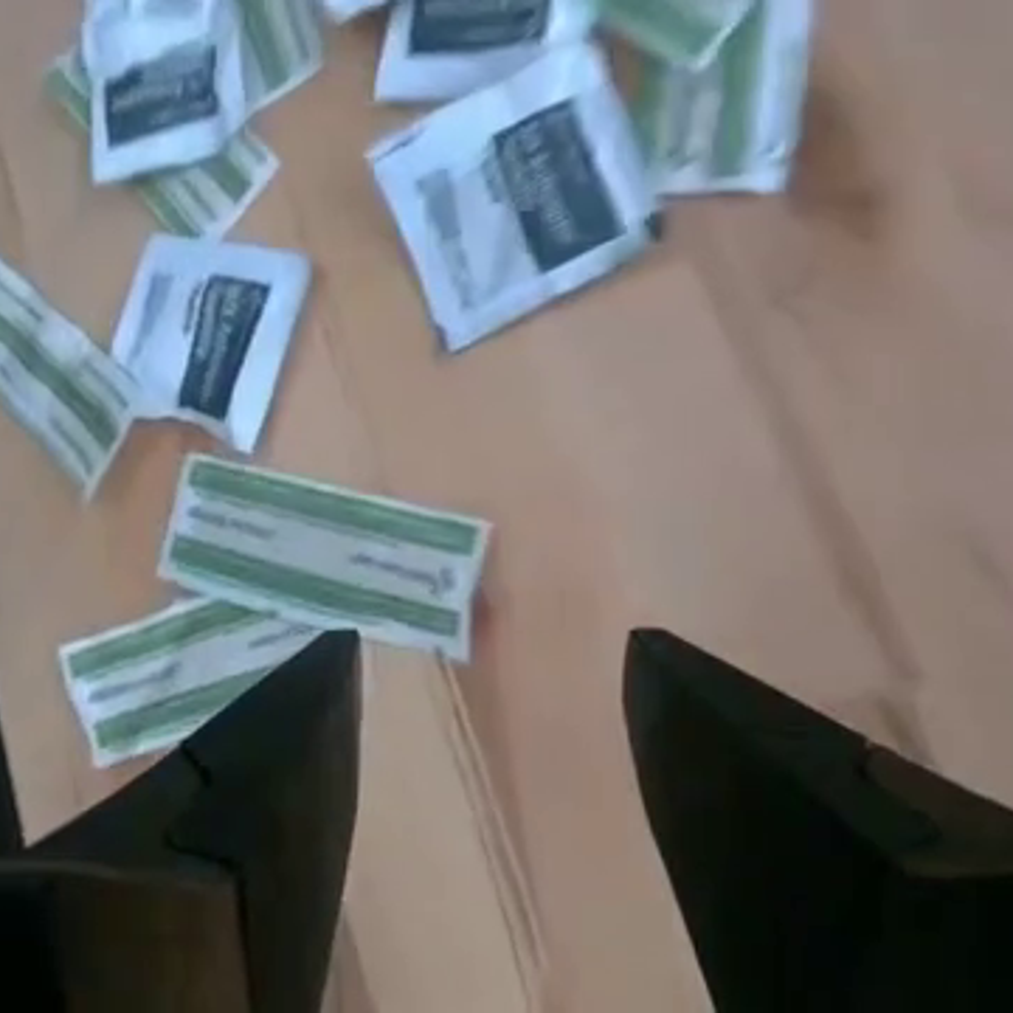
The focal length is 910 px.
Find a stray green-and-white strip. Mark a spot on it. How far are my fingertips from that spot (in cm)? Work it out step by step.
Where the fingertips would meet: at (503, 658), depth: about 10.9 cm
Stray green-and-white strip: at (319, 552), depth: about 21.6 cm
Forward = object depth - fingertip depth = 21.6 - 10.9 = 10.7 cm
Right of the fingertips: about -3.3 cm
Down from the fingertips: about -0.7 cm
Total distance = sqrt(forward^2 + right^2 + down^2) = sqrt(10.7^2 + (-3.3)^2 + (-0.7)^2) = 11.2 cm
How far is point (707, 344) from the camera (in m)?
0.18
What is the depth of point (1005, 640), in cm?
15.8
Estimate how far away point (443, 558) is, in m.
0.20
